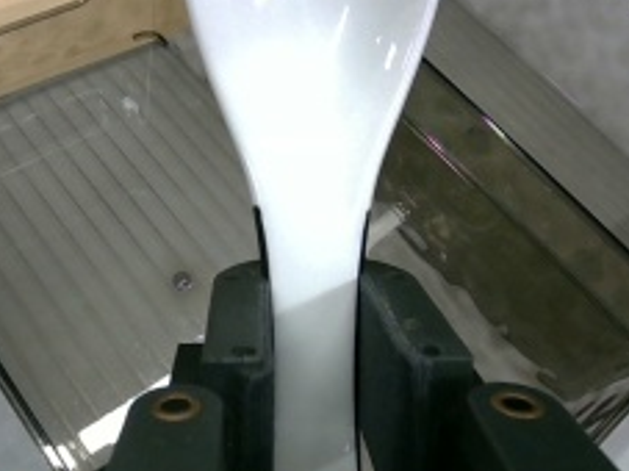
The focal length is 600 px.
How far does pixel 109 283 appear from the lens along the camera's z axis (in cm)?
23.3

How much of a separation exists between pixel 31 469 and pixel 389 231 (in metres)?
0.172

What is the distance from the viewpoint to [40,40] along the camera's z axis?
0.864 feet

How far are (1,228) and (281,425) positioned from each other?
0.189 meters

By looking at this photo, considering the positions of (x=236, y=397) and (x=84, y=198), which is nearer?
(x=236, y=397)

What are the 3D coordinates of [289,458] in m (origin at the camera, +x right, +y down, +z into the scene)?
(-0.004, 0.035, 0.093)

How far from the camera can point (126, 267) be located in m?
0.238

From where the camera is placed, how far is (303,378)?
0.303 feet

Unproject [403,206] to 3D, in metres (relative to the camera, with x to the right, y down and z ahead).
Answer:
(0.038, -0.012, 0.268)

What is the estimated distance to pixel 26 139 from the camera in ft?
0.844

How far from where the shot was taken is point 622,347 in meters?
0.189

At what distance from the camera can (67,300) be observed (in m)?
0.225

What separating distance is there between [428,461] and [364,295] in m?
0.026

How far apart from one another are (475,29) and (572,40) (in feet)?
0.184

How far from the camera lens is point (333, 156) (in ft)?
0.290

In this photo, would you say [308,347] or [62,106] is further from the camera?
[62,106]

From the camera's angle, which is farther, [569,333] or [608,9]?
[608,9]

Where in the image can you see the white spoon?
[311, 114]
